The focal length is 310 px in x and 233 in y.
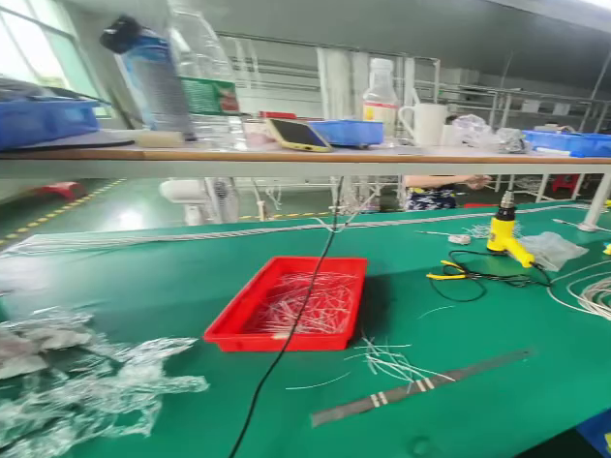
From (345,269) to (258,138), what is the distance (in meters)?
0.472

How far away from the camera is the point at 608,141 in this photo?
1.968 ft

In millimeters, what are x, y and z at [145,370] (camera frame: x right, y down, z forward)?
(-247, 308, 620)

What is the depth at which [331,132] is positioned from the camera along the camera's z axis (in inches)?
24.65

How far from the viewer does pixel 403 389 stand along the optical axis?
470 millimetres

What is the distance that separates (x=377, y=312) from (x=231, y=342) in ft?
0.970

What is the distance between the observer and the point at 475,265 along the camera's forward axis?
33.34 inches

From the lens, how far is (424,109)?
74.0 cm

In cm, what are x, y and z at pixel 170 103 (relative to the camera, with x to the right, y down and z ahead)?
(-18.1, -23.9, 58.6)

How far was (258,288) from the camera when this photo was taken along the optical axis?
0.800 metres

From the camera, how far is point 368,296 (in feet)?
2.605

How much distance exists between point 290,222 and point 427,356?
3.451 ft

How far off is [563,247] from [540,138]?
545mm

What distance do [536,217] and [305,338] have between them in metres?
1.309

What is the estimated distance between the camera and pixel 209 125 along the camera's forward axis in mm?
518

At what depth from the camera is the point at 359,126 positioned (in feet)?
1.909

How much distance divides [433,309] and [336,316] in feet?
0.731

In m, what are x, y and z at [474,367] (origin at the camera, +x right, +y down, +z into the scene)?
(0.280, 0.326, 0.467)
